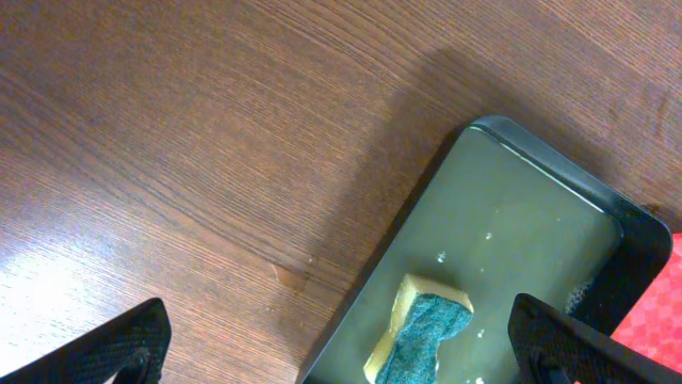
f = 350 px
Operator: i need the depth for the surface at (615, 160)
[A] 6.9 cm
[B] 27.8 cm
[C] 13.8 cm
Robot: [B]
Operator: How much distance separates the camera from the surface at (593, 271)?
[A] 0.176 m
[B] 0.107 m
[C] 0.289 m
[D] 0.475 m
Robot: [C]
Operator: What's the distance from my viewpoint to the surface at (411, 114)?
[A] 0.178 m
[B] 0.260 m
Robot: [B]
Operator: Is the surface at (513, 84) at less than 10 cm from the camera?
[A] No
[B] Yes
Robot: [A]
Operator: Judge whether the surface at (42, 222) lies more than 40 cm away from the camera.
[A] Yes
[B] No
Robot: [B]
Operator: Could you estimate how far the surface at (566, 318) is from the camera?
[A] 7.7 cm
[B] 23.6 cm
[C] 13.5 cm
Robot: [A]
